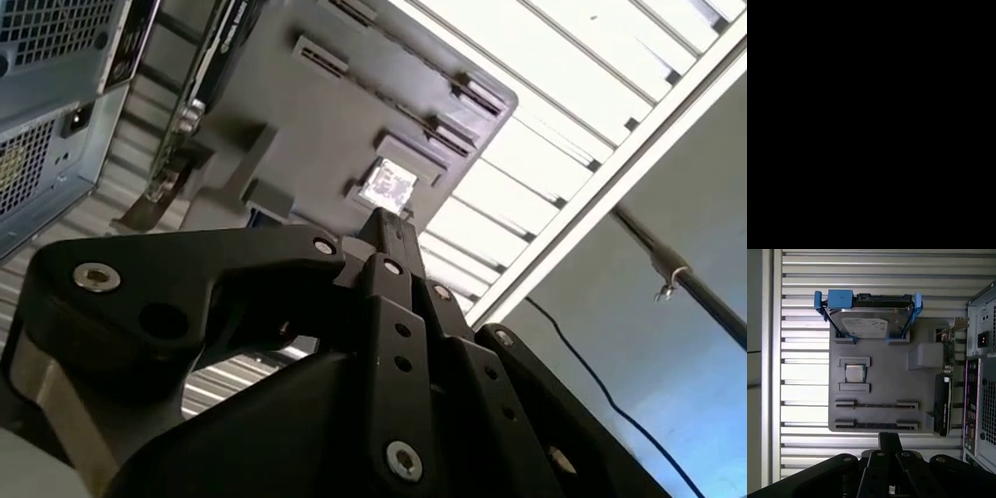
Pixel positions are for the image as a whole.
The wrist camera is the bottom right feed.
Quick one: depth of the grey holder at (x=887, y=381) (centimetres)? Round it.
37 cm
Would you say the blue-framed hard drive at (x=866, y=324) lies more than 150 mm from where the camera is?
yes
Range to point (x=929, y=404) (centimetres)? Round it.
37 cm
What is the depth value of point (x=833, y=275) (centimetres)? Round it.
38 cm
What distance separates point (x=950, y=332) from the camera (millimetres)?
291 mm
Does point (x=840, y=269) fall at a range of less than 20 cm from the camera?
no
